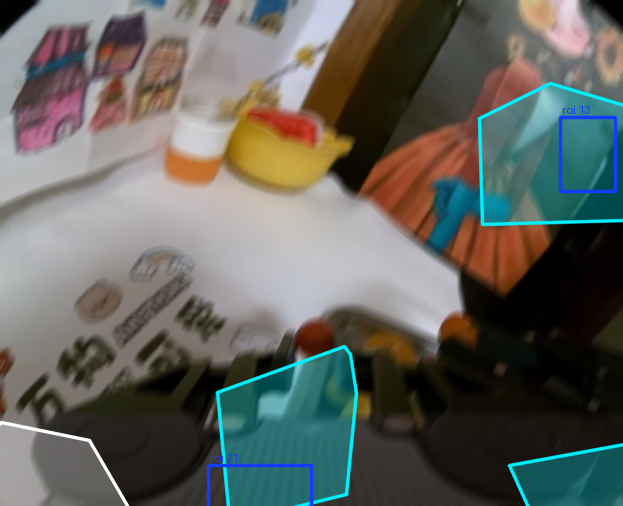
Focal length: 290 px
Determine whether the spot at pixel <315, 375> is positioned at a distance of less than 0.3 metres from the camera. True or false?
true
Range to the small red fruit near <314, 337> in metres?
0.155 metres
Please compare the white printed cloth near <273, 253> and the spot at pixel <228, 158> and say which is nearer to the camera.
the white printed cloth near <273, 253>
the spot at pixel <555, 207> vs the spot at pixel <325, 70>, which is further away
the spot at pixel <555, 207>
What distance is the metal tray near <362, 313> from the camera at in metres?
0.280 metres
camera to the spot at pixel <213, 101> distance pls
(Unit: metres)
0.318 metres
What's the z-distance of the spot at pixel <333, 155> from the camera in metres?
0.388 metres
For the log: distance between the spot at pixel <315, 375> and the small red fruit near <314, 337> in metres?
0.070 metres
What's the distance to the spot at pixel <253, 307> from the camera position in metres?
0.246 metres
